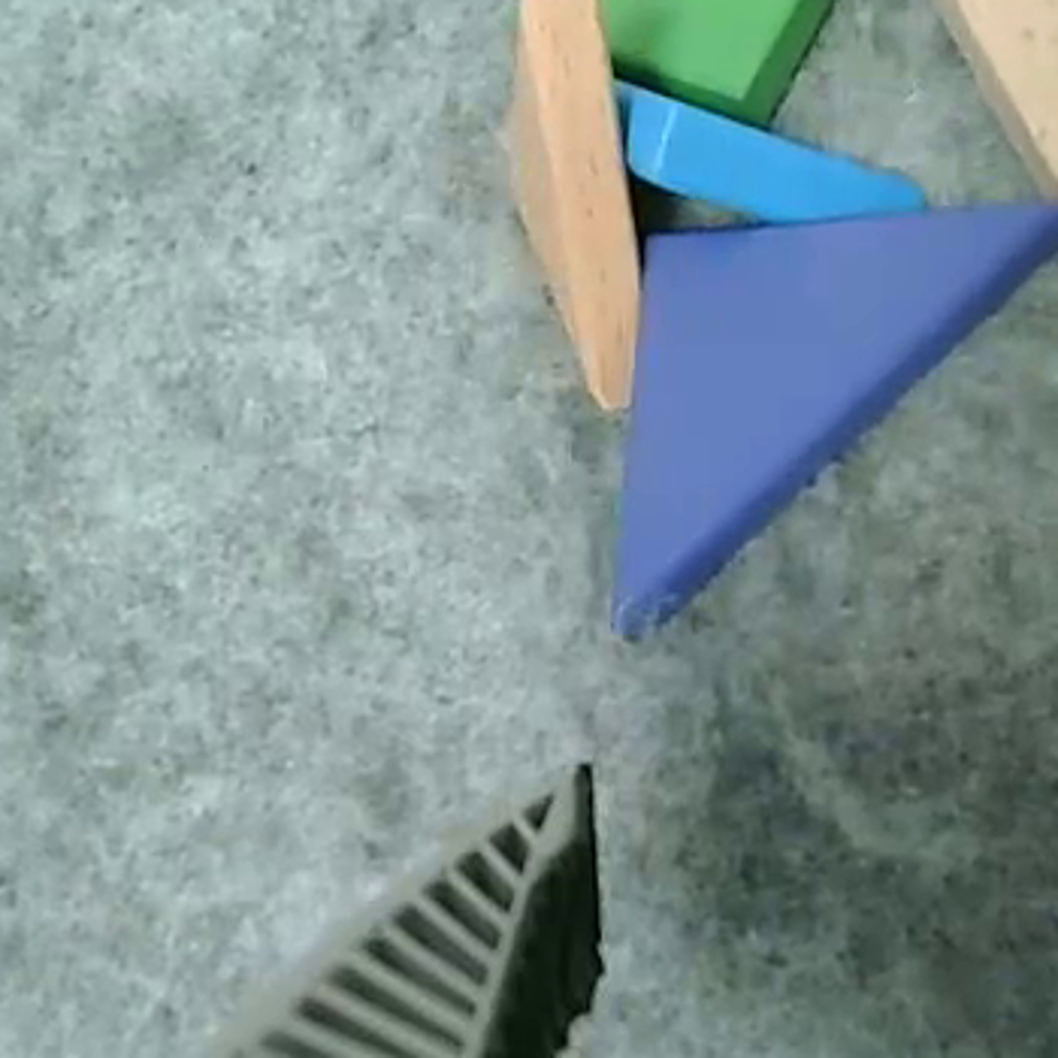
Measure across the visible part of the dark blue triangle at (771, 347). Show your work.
True size ≈ 3.0 cm
Edges: (664, 233), (857, 437)
Size in pixels = √((857 - 664)² + (437 - 233)²) = 281 px
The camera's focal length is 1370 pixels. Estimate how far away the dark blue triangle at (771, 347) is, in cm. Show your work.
Depth = focal length × true size / size in pixels = 1370 × 3.0 / 281 = 14.6 cm
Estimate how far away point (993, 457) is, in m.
0.137
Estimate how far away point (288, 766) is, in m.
0.148
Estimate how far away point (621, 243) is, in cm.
14.3
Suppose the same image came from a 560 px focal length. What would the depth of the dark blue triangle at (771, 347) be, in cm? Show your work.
Depth = focal length × true size / size in pixels = 560 × 3.0 / 281 = 6.0 cm
